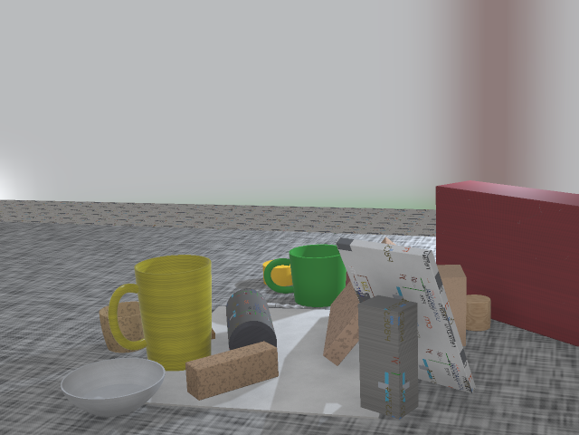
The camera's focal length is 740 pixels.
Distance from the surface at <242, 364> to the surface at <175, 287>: 111mm
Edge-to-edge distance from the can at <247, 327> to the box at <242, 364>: 6mm
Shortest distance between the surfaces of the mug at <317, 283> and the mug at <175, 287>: 182mm
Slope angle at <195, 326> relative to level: 86 degrees
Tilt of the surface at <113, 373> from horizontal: 51 degrees
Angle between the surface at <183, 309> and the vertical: 3 degrees
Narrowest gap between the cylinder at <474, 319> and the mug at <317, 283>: 176mm
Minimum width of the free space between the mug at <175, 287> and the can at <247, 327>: 18mm
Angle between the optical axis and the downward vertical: 79 degrees
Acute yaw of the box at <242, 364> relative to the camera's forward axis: 57 degrees
